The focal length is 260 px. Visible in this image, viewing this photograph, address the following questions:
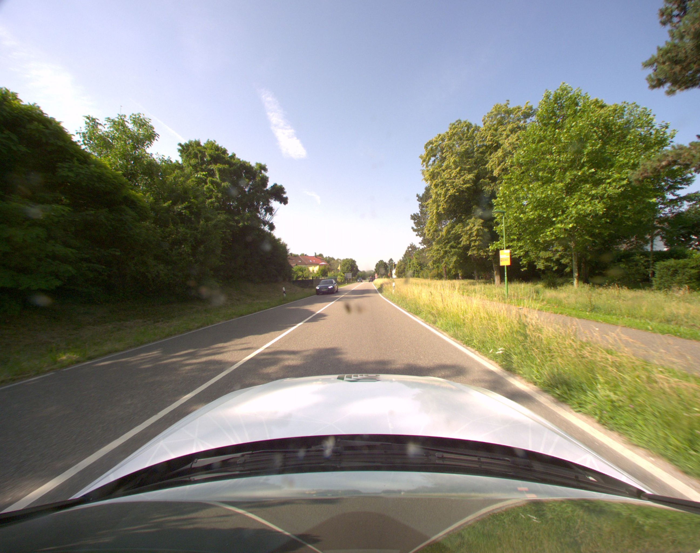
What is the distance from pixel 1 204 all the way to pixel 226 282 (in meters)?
13.9

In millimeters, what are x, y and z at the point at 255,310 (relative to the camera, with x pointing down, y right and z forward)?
(1833, -5121, 13527)

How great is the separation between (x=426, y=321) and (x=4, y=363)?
1066 cm

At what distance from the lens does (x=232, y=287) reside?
824 inches

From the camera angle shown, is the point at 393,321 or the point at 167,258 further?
the point at 167,258

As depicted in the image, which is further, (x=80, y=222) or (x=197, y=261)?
(x=197, y=261)

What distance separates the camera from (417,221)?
5372 cm

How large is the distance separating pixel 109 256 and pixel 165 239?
3008mm

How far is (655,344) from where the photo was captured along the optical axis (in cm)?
538

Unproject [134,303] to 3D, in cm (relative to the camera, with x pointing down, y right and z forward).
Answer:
(128, -1007, 1195)

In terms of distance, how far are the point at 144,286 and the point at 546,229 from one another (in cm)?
2180

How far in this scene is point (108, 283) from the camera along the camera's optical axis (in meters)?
11.0

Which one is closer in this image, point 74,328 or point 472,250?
point 74,328

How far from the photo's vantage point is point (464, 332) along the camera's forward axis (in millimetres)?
6370

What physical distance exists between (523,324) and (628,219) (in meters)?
17.0

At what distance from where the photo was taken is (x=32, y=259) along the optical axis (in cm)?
754

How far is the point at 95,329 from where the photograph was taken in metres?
9.06

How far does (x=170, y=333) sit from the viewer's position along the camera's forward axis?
823 centimetres

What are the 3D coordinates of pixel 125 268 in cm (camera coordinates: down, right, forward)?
(-30, -1037, 1185)

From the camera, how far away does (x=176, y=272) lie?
13155 millimetres

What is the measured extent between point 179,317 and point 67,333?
342cm

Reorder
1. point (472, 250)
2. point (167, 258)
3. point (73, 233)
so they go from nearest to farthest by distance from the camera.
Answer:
point (73, 233) < point (167, 258) < point (472, 250)

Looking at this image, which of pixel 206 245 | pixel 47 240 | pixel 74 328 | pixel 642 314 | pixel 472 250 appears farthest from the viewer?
pixel 472 250
